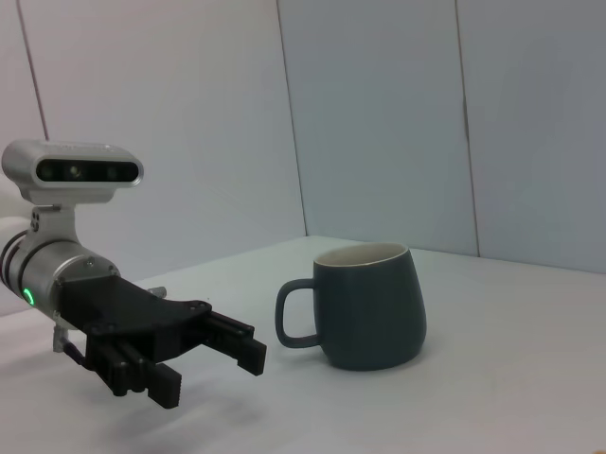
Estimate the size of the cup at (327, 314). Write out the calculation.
True size: about 13.2 cm
Edge pixels: (275, 324), (422, 297)
Apparent size = sqrt((422 - 275)^2 + (324 - 297)^2) = 149 px
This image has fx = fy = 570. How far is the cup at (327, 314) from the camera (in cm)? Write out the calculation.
Distance from the camera = focal length * true size / apparent size = 570 * 13.2 / 149 = 50.5 cm
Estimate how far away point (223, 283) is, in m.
0.818
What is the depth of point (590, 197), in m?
0.614
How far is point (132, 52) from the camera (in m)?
0.857
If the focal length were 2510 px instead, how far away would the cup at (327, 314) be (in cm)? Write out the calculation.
Distance from the camera = focal length * true size / apparent size = 2510 * 13.2 / 149 = 222.4 cm
